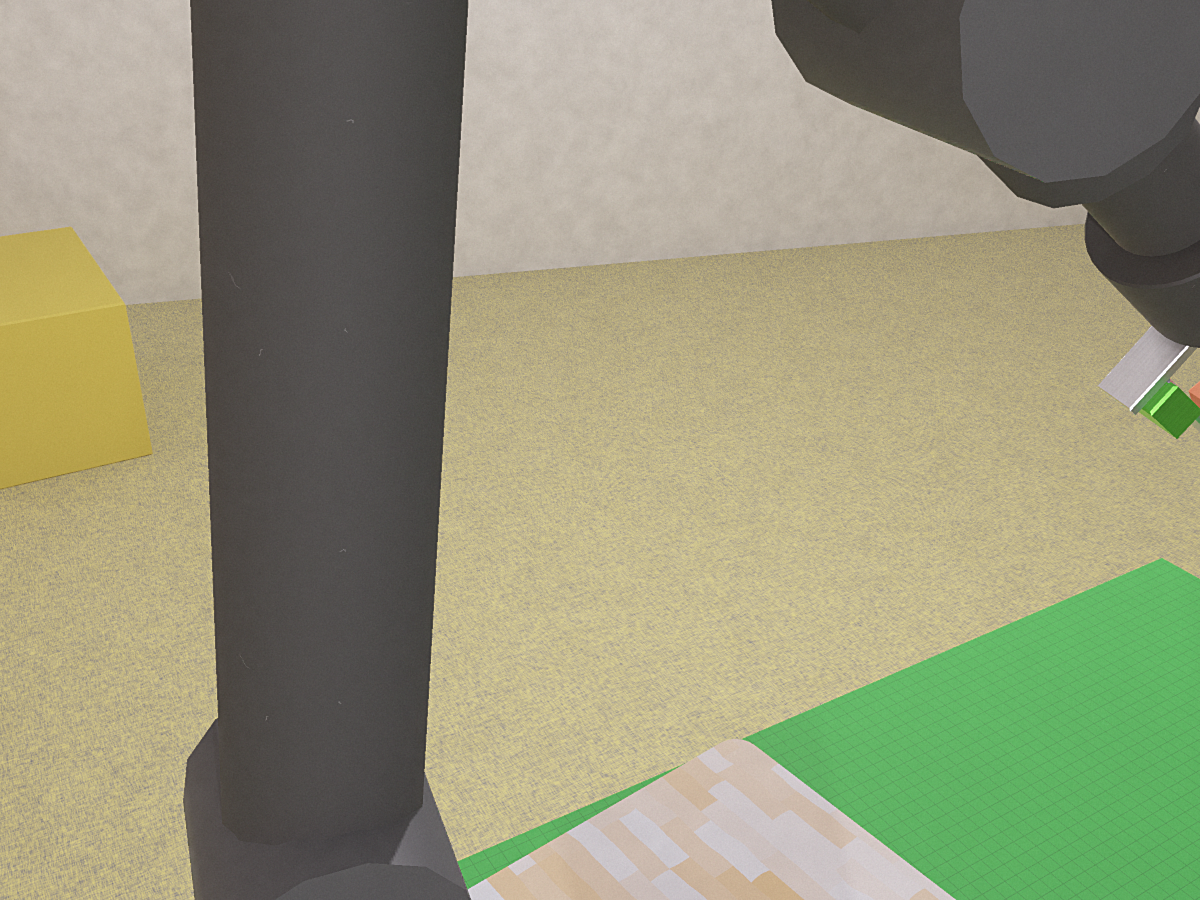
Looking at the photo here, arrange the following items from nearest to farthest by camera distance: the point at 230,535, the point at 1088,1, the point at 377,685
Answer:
the point at 1088,1 < the point at 230,535 < the point at 377,685

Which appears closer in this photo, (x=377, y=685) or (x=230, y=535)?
(x=230, y=535)

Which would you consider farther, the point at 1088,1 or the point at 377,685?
the point at 377,685

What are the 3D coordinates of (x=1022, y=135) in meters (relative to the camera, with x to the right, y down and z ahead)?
(0.111, -0.083, 0.318)

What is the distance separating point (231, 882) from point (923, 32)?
334mm

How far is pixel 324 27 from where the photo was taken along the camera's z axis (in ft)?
0.930

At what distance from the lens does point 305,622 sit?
1.174ft

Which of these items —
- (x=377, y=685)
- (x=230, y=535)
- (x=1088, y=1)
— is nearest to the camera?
(x=1088, y=1)

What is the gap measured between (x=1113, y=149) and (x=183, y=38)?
3184 millimetres

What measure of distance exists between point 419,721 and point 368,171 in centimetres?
19.2

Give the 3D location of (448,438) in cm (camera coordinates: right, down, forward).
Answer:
(-33.9, -2.6, 270.6)

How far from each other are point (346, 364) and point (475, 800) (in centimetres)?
150.8

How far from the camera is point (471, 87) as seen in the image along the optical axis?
11.056 ft

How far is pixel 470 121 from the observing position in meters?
3.413

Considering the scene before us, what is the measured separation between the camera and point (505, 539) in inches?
92.19

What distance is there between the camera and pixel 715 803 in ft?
2.233

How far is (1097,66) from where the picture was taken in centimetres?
31.7

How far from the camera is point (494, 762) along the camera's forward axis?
70.90 inches

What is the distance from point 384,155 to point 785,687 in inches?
69.26

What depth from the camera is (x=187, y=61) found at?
3137 mm

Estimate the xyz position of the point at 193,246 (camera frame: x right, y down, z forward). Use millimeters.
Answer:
(-1130, -566, 3359)

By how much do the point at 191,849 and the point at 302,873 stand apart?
81 mm
